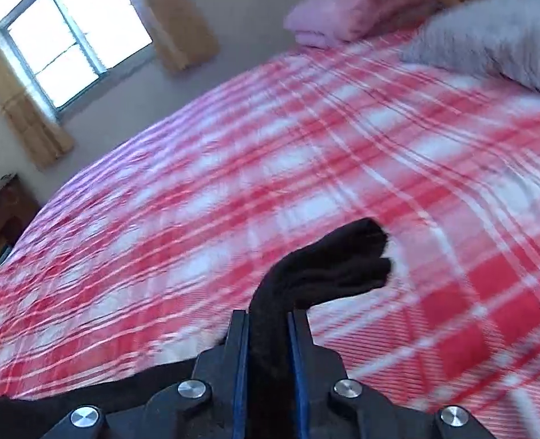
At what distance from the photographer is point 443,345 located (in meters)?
0.185

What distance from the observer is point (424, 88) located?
503mm

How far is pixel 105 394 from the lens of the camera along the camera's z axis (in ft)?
0.976

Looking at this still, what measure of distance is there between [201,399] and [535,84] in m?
0.518

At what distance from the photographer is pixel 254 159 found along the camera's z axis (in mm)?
600

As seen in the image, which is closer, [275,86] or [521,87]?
[521,87]

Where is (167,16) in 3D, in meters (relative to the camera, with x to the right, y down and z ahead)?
(-0.619, -1.238, 1.817)

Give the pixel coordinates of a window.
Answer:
(66,5)

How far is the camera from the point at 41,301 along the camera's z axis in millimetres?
595

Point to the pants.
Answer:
[335,262]

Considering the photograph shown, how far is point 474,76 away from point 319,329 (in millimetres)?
481

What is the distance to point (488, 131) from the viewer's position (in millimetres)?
329

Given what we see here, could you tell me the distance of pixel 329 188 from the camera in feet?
1.371

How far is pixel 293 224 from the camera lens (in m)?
0.397

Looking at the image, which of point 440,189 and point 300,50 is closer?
point 440,189

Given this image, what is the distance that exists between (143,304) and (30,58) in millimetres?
2592

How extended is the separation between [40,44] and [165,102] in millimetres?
1115

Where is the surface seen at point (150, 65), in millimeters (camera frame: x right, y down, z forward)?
(-791, -1026, 2077)

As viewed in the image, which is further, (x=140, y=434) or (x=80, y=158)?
(x=80, y=158)
